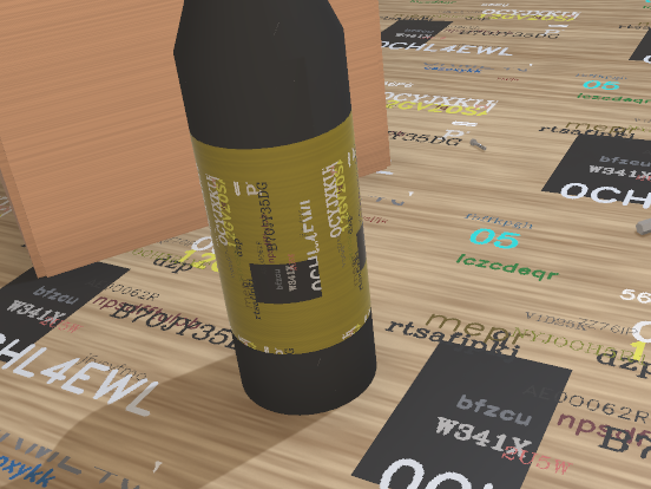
### At what distance from the camera does the point at <1, 247> appear?
(1) 24.6 inches
(2) 49.6 inches
(1)

### Need the farther of the point at <333, 171> and the point at <506, 199> from the camera.
(1) the point at <506, 199>
(2) the point at <333, 171>
(1)

### The point at <461, 246> vs the point at <326, 258>, which is nearer the lens?
(1) the point at <461, 246>
(2) the point at <326, 258>
(2)

### Range to the point at <471, 247>?
(1) 6.1 inches
(2) 11.5 inches
(3) 21.6 inches
(4) 3.2 inches
(3)

### Using depth, how far is the point at <461, 246> from the point at <333, 171>?
(1) 16.1 inches
(2) 31.6 inches
(3) 61.9 inches
(4) 8.2 inches
(4)

